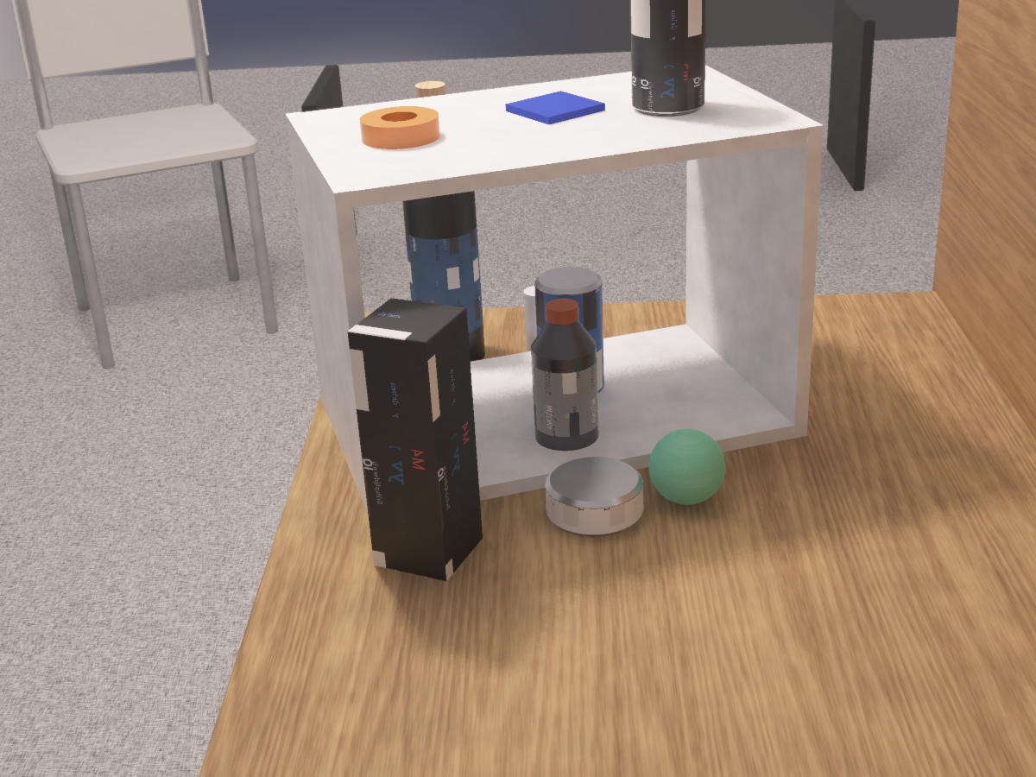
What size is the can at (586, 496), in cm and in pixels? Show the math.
Real span ≈ 8.3 cm
Edge pixels: (546, 496), (642, 496)
Apparent span = 642 - 546 = 96 px
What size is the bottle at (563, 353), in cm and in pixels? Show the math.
Real span ≈ 14.2 cm
Edge pixels: (561, 298), (567, 449)
Apparent span = √((567 - 561)² + (449 - 298)²) = 151 px
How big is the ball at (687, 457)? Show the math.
Real span ≈ 6.6 cm
Edge pixels: (687, 428), (687, 504)
Apparent span = 504 - 428 = 76 px
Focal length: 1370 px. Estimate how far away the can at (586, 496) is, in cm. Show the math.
Depth = focal length × real span / apparent span = 1370 × 8.3 / 96 = 118.4 cm
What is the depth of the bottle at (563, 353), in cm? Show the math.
Depth = focal length × real span / apparent span = 1370 × 14.2 / 151 = 128.8 cm
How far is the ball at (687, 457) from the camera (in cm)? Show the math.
Depth = focal length × real span / apparent span = 1370 × 6.6 / 76 = 119.0 cm
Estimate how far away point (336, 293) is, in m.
1.165
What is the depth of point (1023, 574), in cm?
109.0
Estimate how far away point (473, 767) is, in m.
0.922
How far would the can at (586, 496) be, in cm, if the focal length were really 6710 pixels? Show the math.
Depth = focal length × real span / apparent span = 6710 × 8.3 / 96 = 580.1 cm
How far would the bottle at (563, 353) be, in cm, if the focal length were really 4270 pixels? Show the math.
Depth = focal length × real span / apparent span = 4270 × 14.2 / 151 = 401.5 cm
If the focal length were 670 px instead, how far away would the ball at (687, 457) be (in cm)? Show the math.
Depth = focal length × real span / apparent span = 670 × 6.6 / 76 = 58.2 cm
